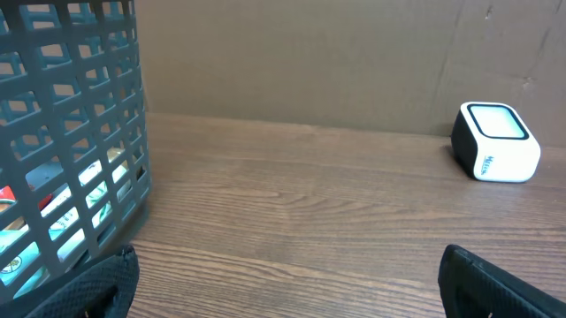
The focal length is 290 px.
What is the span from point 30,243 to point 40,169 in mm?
50

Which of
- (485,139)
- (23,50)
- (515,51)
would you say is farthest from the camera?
(515,51)

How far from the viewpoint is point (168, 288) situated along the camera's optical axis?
0.275 metres

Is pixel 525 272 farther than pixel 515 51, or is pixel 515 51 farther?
pixel 515 51

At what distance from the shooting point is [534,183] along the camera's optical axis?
1.432 feet

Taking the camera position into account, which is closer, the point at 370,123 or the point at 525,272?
the point at 525,272

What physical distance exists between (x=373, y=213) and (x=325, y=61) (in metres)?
0.330

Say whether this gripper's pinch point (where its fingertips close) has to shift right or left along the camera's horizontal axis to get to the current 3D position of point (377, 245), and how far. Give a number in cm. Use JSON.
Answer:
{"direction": "right", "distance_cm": 10.7}

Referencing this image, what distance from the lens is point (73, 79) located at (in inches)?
8.34

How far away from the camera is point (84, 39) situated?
21.6 centimetres

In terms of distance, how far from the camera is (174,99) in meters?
0.685

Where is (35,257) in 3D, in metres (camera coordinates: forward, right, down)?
(0.188, -0.164, 0.065)

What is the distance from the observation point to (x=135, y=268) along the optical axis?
96 mm

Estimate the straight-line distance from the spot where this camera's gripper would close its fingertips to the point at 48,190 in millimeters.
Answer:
185

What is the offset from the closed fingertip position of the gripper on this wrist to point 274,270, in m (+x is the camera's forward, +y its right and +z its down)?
(0.200, -0.009, 0.081)

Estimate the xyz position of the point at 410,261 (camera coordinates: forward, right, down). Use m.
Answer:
(0.306, 0.136, 0.110)

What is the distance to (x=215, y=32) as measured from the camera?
0.589 m

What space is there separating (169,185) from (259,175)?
134mm

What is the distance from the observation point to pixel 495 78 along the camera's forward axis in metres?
0.518

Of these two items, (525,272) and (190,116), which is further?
(190,116)

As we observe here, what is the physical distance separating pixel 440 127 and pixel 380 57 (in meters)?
0.191

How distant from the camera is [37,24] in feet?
0.611

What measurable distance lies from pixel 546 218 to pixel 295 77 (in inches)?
18.18

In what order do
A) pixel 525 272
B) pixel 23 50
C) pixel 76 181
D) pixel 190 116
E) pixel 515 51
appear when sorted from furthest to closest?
pixel 190 116, pixel 515 51, pixel 525 272, pixel 76 181, pixel 23 50

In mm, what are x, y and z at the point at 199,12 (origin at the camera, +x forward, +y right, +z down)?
(576, -171, -297)

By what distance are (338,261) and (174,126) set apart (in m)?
0.455

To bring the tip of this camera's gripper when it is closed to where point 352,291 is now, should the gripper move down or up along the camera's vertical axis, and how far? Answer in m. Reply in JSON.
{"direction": "down", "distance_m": 0.093}
